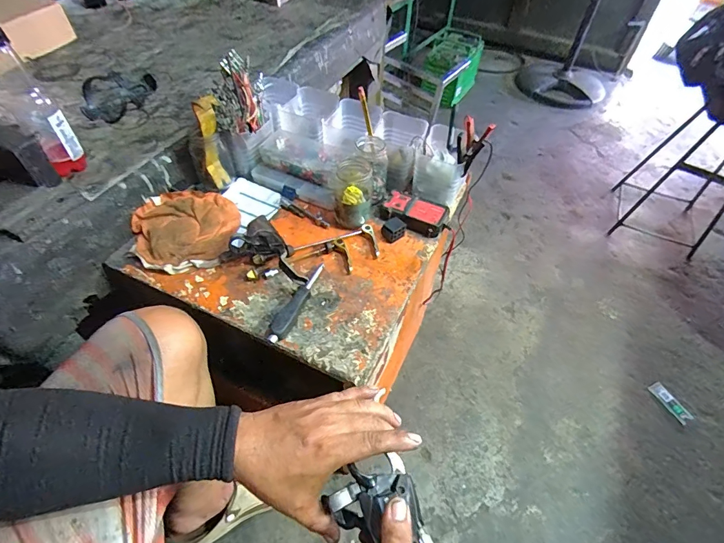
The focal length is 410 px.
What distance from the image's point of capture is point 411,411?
3.140 ft

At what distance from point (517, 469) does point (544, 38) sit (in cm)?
215.9

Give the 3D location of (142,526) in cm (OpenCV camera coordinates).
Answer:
(-21.5, 24.9, 39.6)

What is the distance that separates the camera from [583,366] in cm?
105.6

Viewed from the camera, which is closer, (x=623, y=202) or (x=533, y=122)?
(x=623, y=202)

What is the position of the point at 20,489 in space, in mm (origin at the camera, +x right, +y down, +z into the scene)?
(-292, 187, 347)

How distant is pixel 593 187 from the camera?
5.056ft

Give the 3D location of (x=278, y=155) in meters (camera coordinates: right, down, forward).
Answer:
(-0.151, -0.210, 0.732)

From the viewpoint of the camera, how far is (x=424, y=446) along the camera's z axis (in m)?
0.918

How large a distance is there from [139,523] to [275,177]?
539mm

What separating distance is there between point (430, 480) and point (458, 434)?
0.120 m

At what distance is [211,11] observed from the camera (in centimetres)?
103.7

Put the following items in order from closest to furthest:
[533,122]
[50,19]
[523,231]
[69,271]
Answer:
1. [69,271]
2. [50,19]
3. [523,231]
4. [533,122]

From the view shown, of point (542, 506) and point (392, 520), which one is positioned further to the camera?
point (542, 506)

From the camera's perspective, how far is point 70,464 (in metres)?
0.360

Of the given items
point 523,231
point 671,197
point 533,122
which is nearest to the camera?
point 523,231

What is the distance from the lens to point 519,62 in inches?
87.37

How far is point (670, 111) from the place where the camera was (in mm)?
2004

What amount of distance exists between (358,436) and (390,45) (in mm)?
1537

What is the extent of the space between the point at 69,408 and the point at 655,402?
3.964 feet

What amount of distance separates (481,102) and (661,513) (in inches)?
62.73

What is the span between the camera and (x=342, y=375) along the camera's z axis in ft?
1.698

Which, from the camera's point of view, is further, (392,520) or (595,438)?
(595,438)
